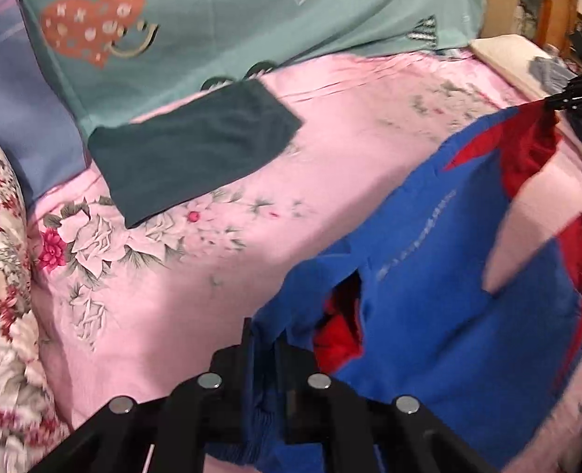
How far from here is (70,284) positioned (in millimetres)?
250

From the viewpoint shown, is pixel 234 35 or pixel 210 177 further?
pixel 234 35

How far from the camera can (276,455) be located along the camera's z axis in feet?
0.456

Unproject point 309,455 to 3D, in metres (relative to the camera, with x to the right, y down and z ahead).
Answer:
(0.015, 0.134, 0.139)

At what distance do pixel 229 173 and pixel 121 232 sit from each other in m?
0.144

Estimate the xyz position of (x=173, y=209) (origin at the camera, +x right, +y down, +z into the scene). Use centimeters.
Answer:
(-13.3, -3.2, 30.7)

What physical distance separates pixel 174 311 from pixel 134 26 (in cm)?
39.3

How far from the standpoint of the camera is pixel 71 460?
0.115ft

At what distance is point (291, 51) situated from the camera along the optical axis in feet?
1.434

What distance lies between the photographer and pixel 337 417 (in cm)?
5.9

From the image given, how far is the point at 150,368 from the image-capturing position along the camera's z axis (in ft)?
0.697

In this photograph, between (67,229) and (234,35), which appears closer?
(67,229)

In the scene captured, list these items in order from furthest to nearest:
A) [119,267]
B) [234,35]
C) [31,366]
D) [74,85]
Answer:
[234,35] > [74,85] > [119,267] > [31,366]

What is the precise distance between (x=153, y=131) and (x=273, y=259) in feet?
0.790

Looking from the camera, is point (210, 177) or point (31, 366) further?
point (210, 177)

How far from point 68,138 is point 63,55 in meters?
0.132

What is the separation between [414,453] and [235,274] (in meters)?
0.237

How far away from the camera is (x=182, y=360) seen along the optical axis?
0.219 metres

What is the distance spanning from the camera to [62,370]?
200 millimetres

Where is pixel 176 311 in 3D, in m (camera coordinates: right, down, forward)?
(-0.106, 0.069, 0.244)

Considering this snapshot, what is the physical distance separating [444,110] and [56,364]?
0.699 metres

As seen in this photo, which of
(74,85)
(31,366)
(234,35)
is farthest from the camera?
(234,35)

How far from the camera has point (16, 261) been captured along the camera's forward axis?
0.656ft
